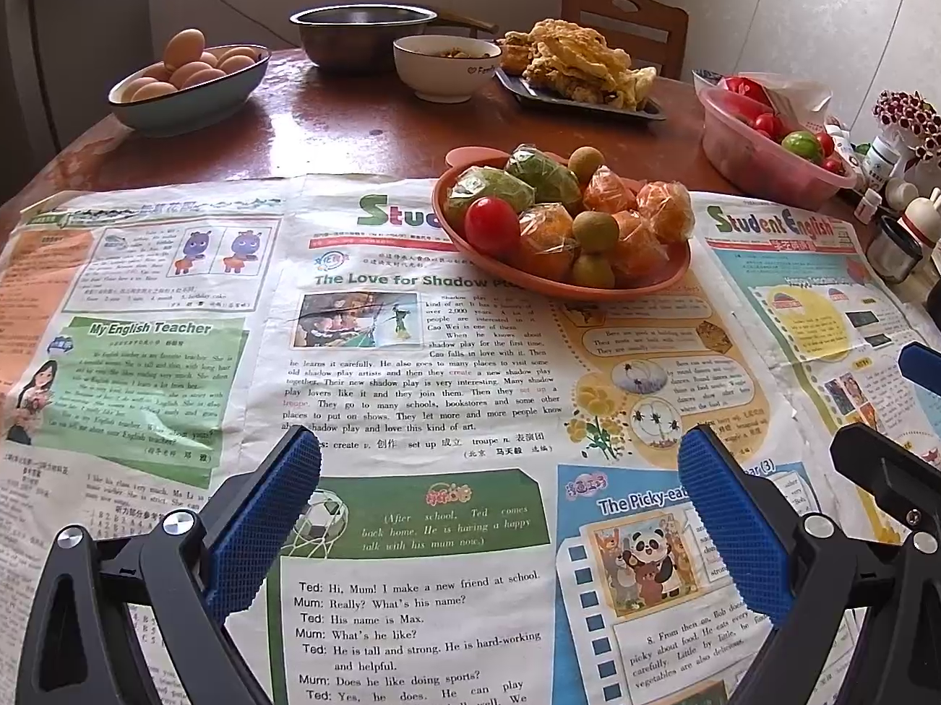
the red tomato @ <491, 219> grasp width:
2.7 centimetres
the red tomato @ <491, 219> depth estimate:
21.1 centimetres
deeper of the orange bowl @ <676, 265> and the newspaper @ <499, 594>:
the orange bowl
